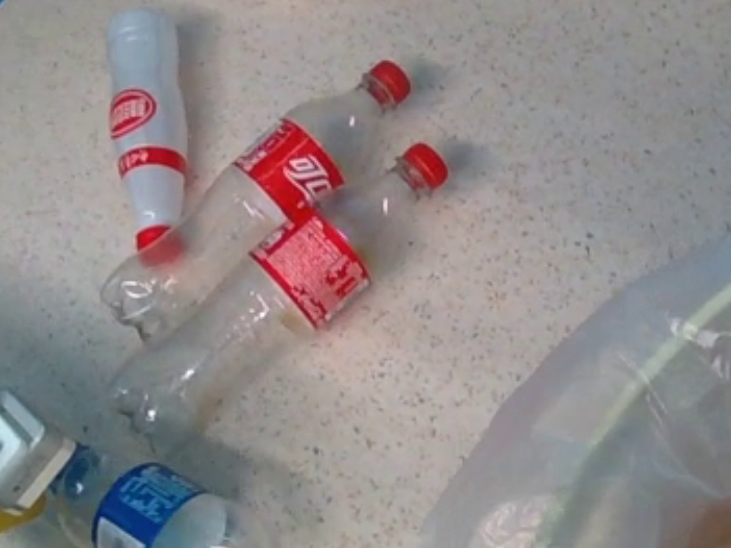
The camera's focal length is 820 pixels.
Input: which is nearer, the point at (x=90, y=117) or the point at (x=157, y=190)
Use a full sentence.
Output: Comparing the point at (x=90, y=117) and the point at (x=157, y=190), the smaller distance from the camera belongs to the point at (x=157, y=190).
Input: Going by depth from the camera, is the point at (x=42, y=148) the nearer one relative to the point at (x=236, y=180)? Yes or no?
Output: no
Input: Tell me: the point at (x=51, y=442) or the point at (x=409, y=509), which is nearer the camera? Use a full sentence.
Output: Of the point at (x=51, y=442) and the point at (x=409, y=509), the lower depth value goes to the point at (x=51, y=442).
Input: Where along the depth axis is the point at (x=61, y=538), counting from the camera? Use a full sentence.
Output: Seen from the camera, the point at (x=61, y=538) lies at a depth of 48.1 centimeters.
